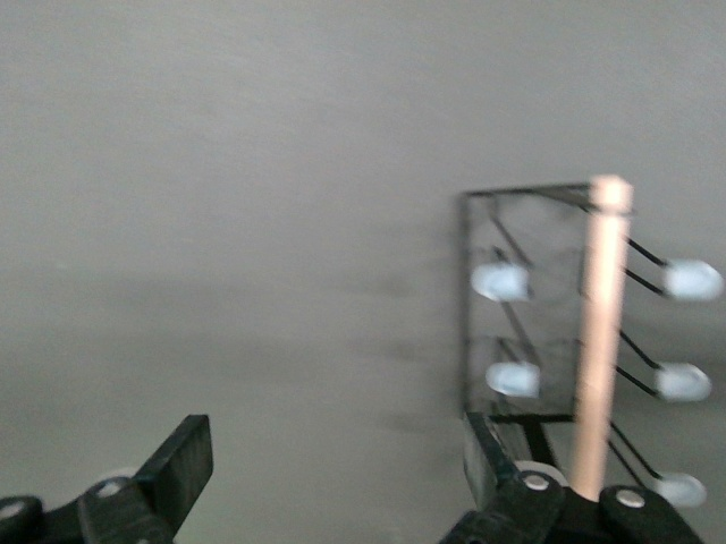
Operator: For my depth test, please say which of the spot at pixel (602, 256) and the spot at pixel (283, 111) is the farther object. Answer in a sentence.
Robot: The spot at pixel (283, 111) is deeper.
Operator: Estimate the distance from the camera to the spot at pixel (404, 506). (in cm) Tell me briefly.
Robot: 48.4 centimeters.
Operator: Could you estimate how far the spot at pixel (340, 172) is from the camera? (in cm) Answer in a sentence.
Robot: I'd say 41.5 centimeters.
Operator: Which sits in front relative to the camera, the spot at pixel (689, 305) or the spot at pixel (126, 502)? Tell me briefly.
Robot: Closer: the spot at pixel (126, 502)
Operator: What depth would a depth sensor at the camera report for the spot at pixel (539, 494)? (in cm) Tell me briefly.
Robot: Roughly 10.0 centimeters.
